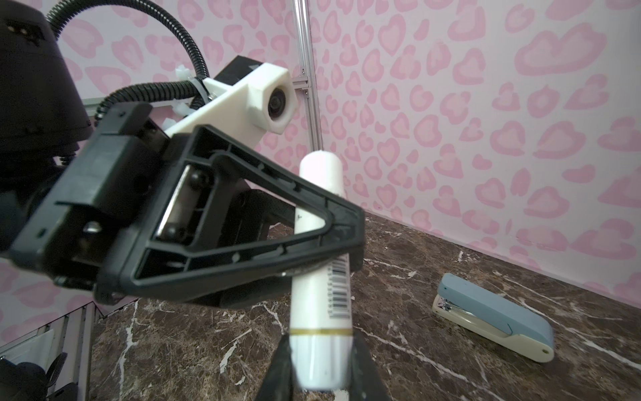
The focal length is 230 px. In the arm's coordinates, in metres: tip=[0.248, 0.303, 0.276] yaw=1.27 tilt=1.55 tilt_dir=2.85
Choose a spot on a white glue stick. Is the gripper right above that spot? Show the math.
White glue stick: at (321, 339)
Where the gripper would land: (316, 329)
Error right in the picture ≈ 0.004 m
Error up in the picture ≈ -0.012 m
Picture right, in the arm's axes = (cos(yaw), sin(yaw)) = (cos(1.27), sin(1.27)) = (0.296, 0.955)
Picture up, in the arm's axes = (-sin(yaw), cos(yaw)) = (-0.955, 0.296)
Move = error right · picture right + error up · picture up = 0.004 · (0.296, 0.955) + (-0.012) · (-0.955, 0.296) = (0.013, 0.000) m
Goal = tip + move = (0.248, 0.303) + (0.013, 0.000) = (0.261, 0.303) m
Length of the move = √(0.013² + 0.000²) = 0.013 m
Lined up (within 0.02 m)? 0.013 < 0.02, so yes
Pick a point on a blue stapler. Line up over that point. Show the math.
Blue stapler: at (466, 304)
Where the gripper would land: (316, 329)
Error right in the picture ≈ 0.206 m
Error up in the picture ≈ 0.181 m
Picture right, in the arm's axes = (cos(yaw), sin(yaw)) = (cos(1.27), sin(1.27)) = (0.296, 0.955)
Picture up, in the arm's axes = (-sin(yaw), cos(yaw)) = (-0.955, 0.296)
Move = error right · picture right + error up · picture up = 0.206 · (0.296, 0.955) + 0.181 · (-0.955, 0.296) = (-0.112, 0.250) m
Goal = tip + move = (0.248, 0.303) + (-0.112, 0.250) = (0.136, 0.553) m
Length of the move = √((-0.112)² + 0.250²) = 0.274 m
Lined up before moving (within 0.02 m)? 0.274 ≥ 0.02, so no
